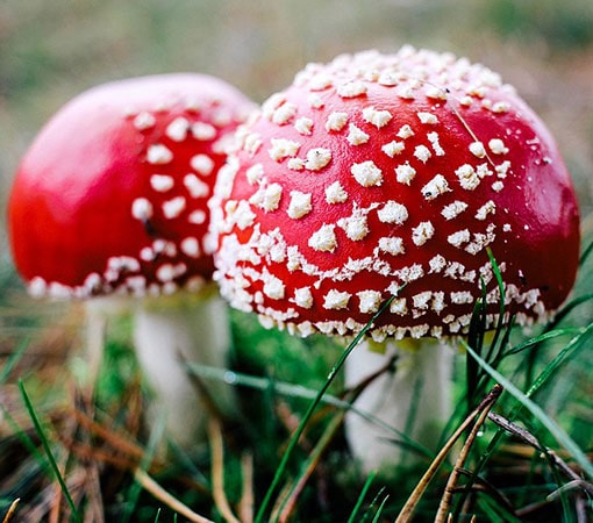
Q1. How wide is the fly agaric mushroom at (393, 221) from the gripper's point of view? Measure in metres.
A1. 0.080

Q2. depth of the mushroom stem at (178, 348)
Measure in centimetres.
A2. 25.8

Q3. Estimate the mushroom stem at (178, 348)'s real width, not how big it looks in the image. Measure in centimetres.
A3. 2.4

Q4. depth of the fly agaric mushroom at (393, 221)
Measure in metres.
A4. 0.183

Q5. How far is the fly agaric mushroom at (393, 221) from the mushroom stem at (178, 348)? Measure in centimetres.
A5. 9.6

